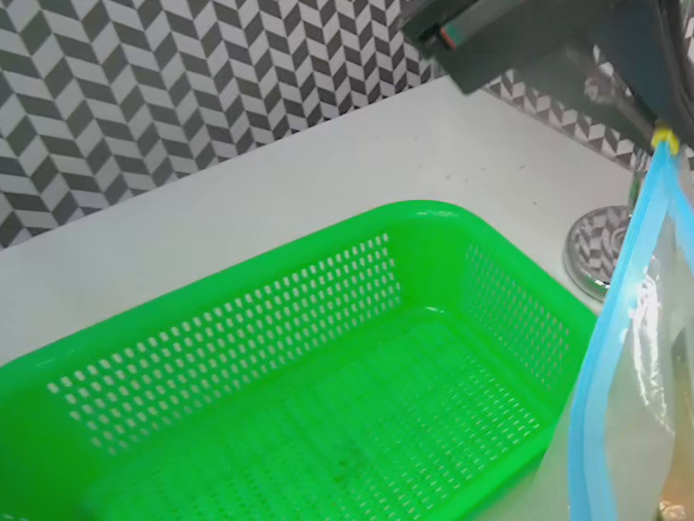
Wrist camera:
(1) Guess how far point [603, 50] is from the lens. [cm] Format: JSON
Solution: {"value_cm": 17.9}
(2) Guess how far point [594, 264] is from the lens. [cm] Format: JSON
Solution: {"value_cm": 56.7}
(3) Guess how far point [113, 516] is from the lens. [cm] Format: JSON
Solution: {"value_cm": 47.6}
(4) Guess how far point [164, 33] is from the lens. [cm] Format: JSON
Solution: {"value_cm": 74.6}
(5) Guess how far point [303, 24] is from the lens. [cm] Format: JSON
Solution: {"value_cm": 82.3}
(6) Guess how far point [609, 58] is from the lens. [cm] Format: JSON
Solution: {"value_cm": 18.0}
